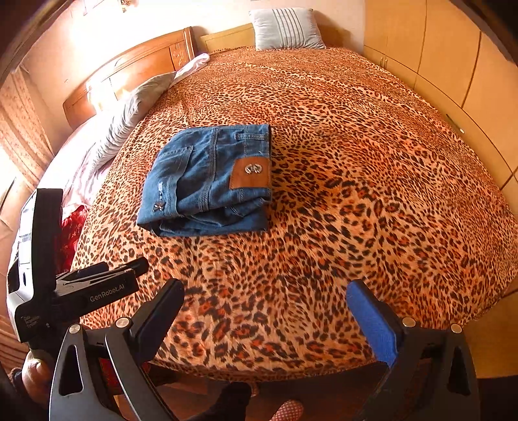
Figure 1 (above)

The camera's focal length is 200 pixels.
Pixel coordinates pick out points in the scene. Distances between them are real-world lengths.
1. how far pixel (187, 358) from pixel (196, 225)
19.2 centimetres
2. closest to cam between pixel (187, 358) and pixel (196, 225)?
pixel (187, 358)
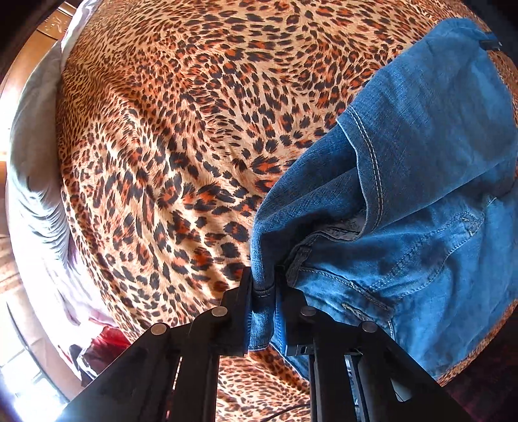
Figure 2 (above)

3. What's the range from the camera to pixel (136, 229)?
15.0 centimetres
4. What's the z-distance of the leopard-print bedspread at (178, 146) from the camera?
13.6 centimetres
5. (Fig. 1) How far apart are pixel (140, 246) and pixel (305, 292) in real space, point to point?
27.4 centimetres
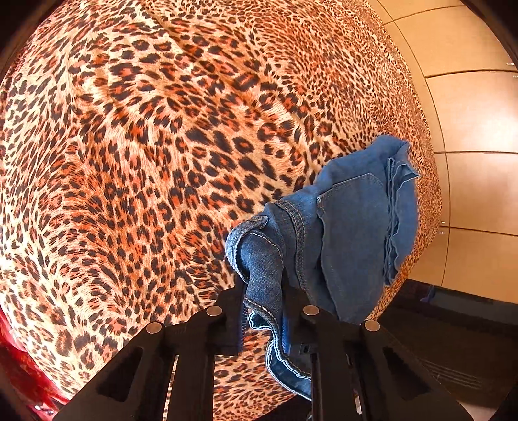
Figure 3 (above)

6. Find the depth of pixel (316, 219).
16.9 centimetres
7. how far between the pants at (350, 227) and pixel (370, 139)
17.5 centimetres
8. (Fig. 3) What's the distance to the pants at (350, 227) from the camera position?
19.5 centimetres
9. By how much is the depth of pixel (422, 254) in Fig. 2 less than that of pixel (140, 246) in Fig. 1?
18.1 centimetres
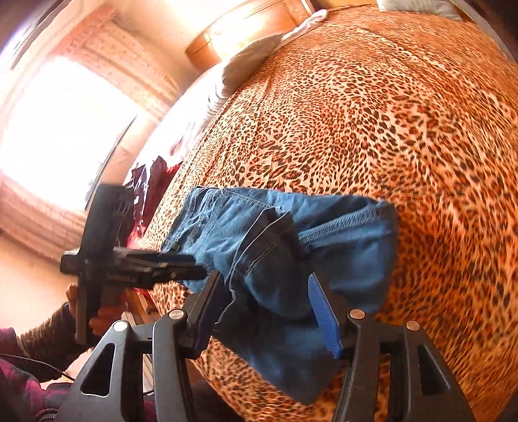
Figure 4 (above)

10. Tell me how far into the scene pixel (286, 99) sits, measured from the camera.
40.7 centimetres
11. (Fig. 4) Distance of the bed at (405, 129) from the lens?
21.0 centimetres
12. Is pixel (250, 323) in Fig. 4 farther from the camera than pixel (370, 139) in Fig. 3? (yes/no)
no
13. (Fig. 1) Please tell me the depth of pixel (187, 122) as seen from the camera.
49.1 centimetres
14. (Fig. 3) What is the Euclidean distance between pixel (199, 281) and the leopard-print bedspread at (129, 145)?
12.1 centimetres
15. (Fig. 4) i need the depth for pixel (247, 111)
48.0 centimetres
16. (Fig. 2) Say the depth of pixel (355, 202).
10.6 centimetres
